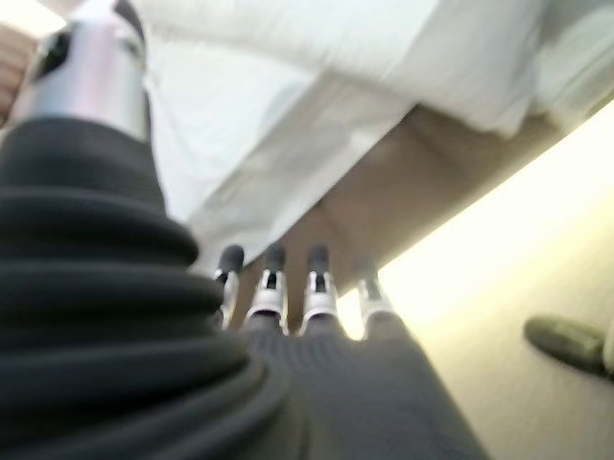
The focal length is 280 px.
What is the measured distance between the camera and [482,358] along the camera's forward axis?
0.489 meters

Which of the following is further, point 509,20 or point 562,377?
point 562,377

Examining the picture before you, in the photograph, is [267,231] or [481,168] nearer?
[481,168]

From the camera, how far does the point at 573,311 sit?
1.444 feet

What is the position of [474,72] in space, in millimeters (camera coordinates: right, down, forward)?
(211, -174, 314)

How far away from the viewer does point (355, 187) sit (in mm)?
498

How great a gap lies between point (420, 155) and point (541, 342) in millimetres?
355

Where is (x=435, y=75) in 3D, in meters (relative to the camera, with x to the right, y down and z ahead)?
(0.175, -0.178, 0.329)

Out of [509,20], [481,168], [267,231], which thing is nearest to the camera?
[509,20]

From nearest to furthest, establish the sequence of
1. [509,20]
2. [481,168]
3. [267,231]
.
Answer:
[509,20] < [481,168] < [267,231]

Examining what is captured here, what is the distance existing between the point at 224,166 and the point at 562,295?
58.4 centimetres

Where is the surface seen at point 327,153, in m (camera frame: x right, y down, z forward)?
(0.077, -0.132, 0.493)

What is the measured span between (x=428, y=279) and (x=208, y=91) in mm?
551

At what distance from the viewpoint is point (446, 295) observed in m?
0.547

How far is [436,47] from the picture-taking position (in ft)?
1.023

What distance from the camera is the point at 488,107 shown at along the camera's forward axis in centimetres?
33.8

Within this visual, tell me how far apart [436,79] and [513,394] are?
0.495 meters

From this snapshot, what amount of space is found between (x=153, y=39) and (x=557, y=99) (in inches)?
33.80

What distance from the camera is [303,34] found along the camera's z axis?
1.225 ft

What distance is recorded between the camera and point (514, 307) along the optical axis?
1.584 feet

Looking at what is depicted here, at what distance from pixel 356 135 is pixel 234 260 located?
399 mm

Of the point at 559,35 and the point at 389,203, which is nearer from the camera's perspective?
the point at 559,35

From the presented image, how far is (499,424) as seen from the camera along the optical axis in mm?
453
